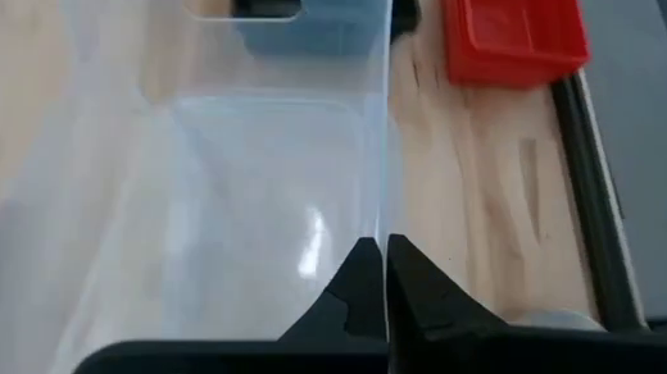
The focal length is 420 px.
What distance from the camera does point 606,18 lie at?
5.066ft

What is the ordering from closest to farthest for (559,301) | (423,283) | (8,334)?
(423,283) → (8,334) → (559,301)

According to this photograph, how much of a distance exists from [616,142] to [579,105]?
113.9 cm

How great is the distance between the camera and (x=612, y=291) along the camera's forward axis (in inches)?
14.59

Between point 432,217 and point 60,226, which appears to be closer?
point 60,226

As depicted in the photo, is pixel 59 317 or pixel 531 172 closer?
pixel 59 317

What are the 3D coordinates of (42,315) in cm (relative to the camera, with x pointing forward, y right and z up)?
(28.8, -20.5, -9.1)

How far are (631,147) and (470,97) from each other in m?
1.252

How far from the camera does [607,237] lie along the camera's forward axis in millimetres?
387

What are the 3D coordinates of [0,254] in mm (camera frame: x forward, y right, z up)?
(295, -241, -49)

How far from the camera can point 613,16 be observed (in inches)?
61.30

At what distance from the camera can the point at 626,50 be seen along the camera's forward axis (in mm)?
1512

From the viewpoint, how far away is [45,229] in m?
0.306

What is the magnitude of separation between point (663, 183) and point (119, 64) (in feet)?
5.221

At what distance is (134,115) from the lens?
34.8 centimetres

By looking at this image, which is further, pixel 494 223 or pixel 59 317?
pixel 494 223

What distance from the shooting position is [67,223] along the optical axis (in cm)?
31.1

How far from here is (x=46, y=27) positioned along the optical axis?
35.8cm

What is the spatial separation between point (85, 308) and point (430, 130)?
324 millimetres

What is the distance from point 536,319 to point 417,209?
139 millimetres

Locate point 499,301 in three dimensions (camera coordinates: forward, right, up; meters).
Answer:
(0.360, 0.143, -0.099)

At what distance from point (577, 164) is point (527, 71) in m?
0.109

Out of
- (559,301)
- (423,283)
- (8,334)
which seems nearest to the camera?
(423,283)
